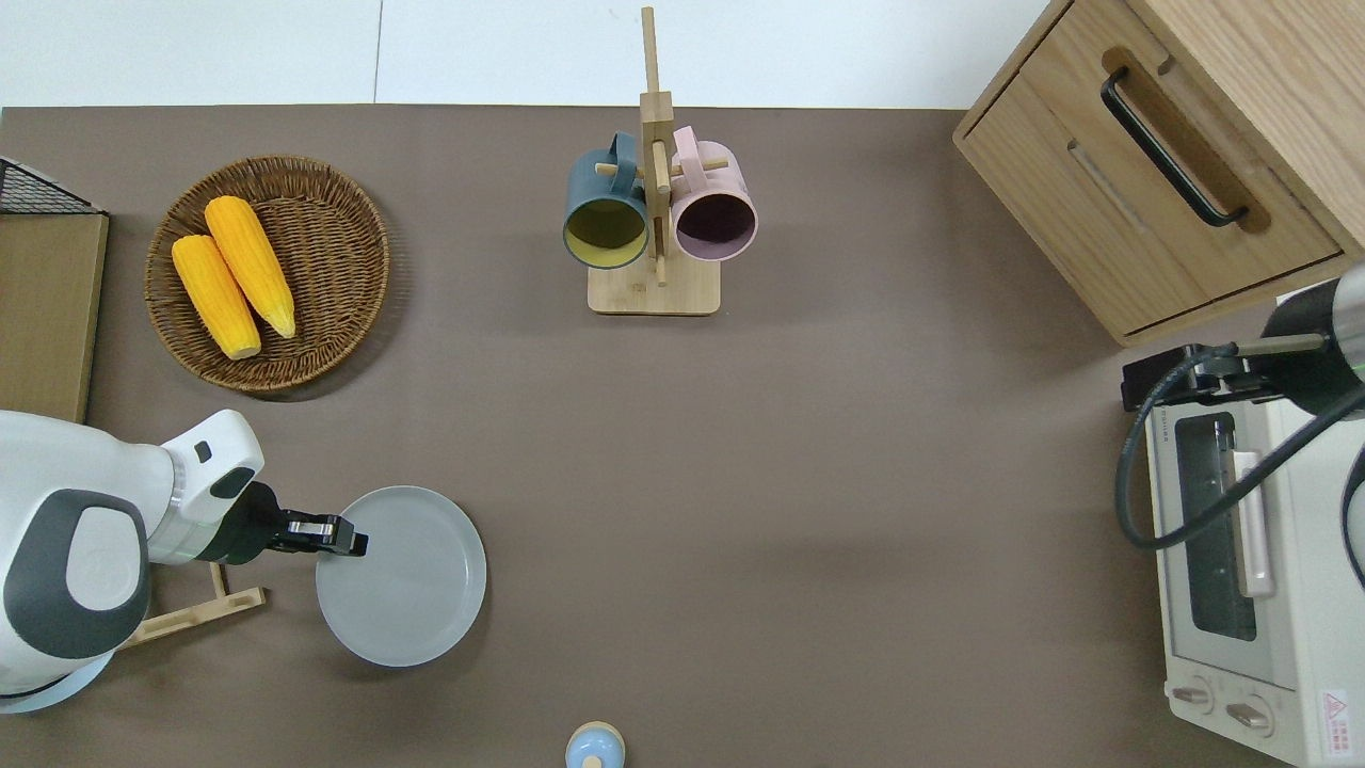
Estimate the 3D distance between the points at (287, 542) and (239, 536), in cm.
6.1
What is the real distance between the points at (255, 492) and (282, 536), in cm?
4.6
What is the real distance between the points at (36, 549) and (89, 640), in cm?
6.5
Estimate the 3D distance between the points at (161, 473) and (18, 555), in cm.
11.4
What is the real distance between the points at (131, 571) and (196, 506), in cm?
8.2
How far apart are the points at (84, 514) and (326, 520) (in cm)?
20.3
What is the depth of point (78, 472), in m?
0.504
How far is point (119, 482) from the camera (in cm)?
52.9
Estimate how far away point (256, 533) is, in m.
0.632
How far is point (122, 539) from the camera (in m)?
0.497
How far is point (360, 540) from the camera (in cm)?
74.9
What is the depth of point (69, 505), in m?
0.479
